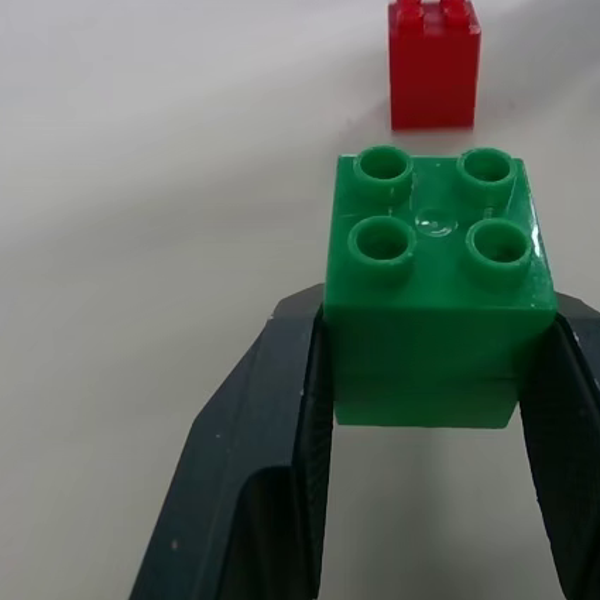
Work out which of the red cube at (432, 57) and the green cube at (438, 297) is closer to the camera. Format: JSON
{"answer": "green cube"}

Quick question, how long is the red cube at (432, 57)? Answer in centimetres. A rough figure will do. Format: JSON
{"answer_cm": 5}

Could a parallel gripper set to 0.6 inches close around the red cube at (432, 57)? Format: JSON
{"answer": false}

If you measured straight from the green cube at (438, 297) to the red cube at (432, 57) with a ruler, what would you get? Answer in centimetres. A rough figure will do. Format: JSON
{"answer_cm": 15}

